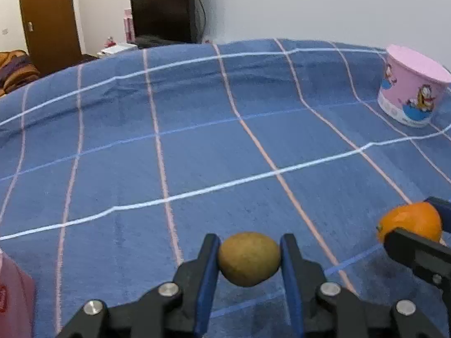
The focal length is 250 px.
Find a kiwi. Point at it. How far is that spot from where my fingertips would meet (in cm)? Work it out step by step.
Where the fingertips would meet: at (249, 244), depth ≈ 13.1 cm
Kiwi: at (248, 258), depth ≈ 10.1 cm
Forward = object depth - fingertip depth = 10.1 - 13.1 = -3.0 cm
Right of the fingertips ≈ 0.0 cm
Down from the fingertips ≈ -0.2 cm
Distance = √(forward² + right² + down²) = √((-3.0)² + 0.0² + (-0.2)²) = 3.0 cm
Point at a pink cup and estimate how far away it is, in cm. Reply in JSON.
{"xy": [414, 84], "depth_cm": 24.5}
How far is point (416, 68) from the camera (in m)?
0.236
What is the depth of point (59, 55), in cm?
279.2
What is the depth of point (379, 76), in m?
0.334
